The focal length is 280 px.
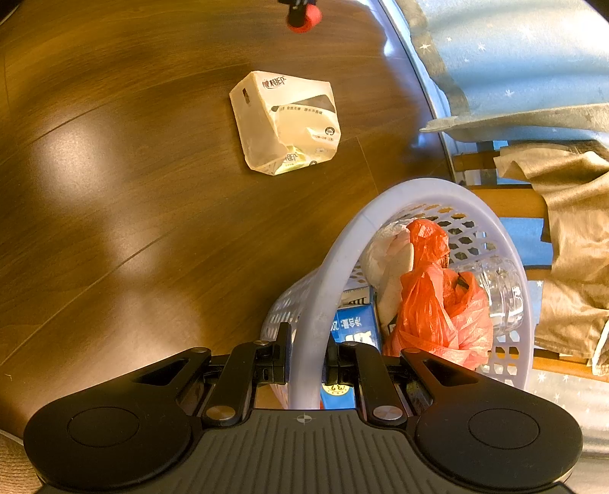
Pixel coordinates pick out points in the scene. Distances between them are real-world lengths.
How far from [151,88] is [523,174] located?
423mm

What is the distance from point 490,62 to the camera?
15.73 inches

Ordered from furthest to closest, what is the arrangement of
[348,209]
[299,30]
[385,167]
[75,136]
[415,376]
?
1. [385,167]
2. [348,209]
3. [299,30]
4. [75,136]
5. [415,376]

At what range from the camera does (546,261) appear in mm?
622

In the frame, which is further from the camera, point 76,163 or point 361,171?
point 361,171

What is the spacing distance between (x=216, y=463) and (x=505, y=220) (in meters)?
0.897

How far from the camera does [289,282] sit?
31.9 centimetres

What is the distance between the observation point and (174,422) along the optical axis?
5.0 cm

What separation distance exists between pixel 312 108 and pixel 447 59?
0.477 m

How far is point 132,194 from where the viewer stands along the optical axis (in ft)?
0.675

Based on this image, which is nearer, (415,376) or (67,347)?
(415,376)

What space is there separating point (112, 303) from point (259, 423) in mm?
206

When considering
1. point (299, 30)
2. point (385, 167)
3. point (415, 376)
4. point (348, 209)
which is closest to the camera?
point (415, 376)

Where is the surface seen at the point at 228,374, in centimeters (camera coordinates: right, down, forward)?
(-2.0, 3.0, 7.2)

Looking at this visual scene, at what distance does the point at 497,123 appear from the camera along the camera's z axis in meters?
0.323

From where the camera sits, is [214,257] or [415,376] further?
[214,257]

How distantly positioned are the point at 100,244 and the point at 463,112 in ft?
2.481

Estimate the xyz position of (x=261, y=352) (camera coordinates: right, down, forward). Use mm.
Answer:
(-14, 30, 93)

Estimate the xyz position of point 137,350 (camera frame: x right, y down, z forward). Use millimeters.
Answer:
(-143, 74, 211)

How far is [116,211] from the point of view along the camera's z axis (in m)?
0.198

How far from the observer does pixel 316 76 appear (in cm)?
34.1

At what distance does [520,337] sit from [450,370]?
0.660 ft

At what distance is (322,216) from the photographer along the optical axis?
352 mm
